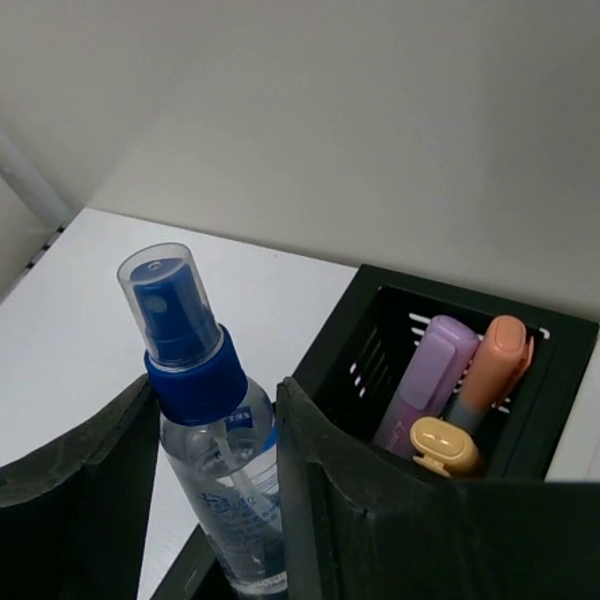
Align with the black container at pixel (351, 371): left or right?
My answer: right.
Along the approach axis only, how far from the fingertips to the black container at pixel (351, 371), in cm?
Approx. 6.5cm.
